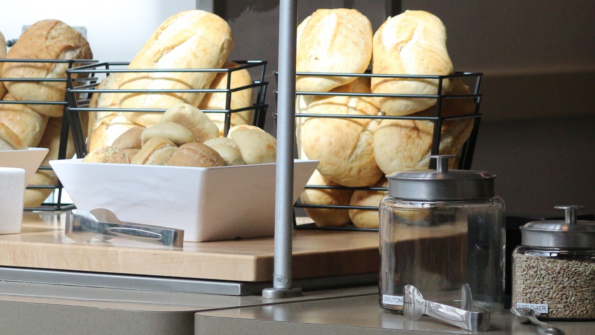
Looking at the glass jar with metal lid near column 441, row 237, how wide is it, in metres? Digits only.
0.17

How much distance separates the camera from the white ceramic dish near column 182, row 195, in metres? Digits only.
1.50

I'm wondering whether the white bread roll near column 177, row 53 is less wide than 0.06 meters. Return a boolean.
false

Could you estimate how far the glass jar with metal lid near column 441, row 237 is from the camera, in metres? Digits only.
1.29

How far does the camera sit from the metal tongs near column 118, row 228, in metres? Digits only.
1.49

